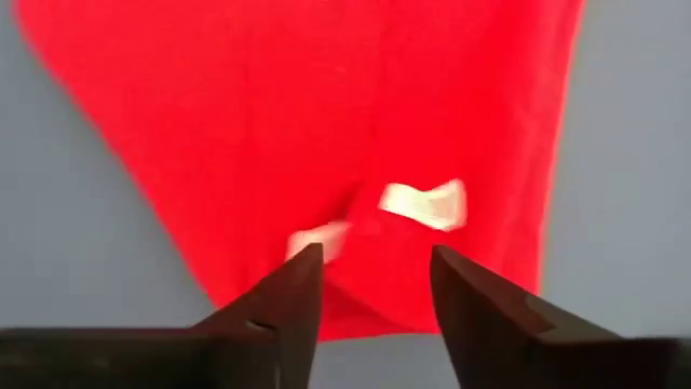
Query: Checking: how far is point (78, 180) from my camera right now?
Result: 6.6 inches
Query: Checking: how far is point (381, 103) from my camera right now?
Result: 7.1 inches
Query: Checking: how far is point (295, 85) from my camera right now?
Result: 6.9 inches
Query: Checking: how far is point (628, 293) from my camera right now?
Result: 10.0 inches
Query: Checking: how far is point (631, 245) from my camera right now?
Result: 9.9 inches
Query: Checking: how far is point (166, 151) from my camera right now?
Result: 6.6 inches
